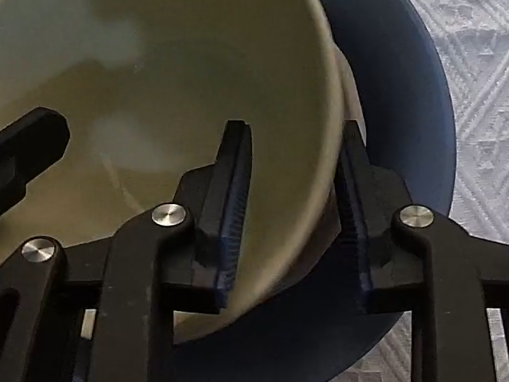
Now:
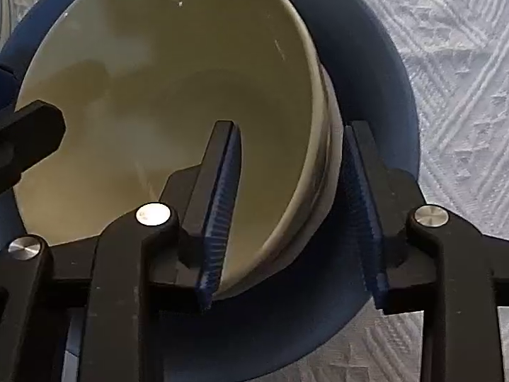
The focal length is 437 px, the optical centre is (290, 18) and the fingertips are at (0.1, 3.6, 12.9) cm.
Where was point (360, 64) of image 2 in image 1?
[380, 44]
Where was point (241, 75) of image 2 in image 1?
[246, 60]
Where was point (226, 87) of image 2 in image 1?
[228, 74]
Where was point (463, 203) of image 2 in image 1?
[485, 198]
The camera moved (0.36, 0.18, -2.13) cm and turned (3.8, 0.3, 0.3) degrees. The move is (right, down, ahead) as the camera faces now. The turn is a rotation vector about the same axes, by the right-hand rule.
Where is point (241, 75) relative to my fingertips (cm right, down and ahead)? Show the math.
In image 1: (246, 60)
Lens distortion: small
Without the rotation = (246, 60) rotated by (-3.8, -0.3, -0.3) degrees = (244, 90)
Parallax in y = 90 - 75 = 15 px
Pixels from centre = 90 - 18 = 72 px
Depth = (focal length × move down - pixels from centre × move ahead) / parallax = (437 × 0.18 - 72 × (-2.13)) / 15 = (78.66 - (-153.36)) / 15 = 232.02 / 15 = 15.5 cm
Right of the camera = (x - centre x) × depth / focal length = (241 - 290) × 15.5 / 437 = -1.7 cm
Down from the camera = (y - centre y) × depth / focal length = (75 - 18) × 15.5 / 437 = 2.0 cm
From the fingertips = (right, down, depth) - fingertips = (-1.7, 2.0, 15.5) - (0.1, 3.6, 12.9) = (-1.8, -1.6, 2.6) cm
Is that point where the fingertips would close? no
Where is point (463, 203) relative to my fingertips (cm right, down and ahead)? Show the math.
In image 1: (485, 198)
Lens distortion: noticeable, but triangulation still works here
Without the rotation = (485, 198) rotated by (-3.8, -0.3, -0.3) degrees = (489, 231)
Parallax in y = 231 - 203 = 28 px
Pixels from centre = 231 - 18 = 213 px
Depth = (focal length × move down - pixels from centre × move ahead) / parallax = (437 × 0.18 - 213 × (-2.13)) / 28 = (78.66 - (-453.69)) / 28 = 532.35 / 28 = 19.0 cm
Right of the camera ≈ 8.5 cm
Down from the camera ≈ 9.1 cm
From the fingertips = (right, down, depth) - fingertips = (8.5, 9.1, 19.0) - (0.1, 3.6, 12.9) = (8.4, 5.5, 6.1) cm
Is that point where the fingertips would close? no
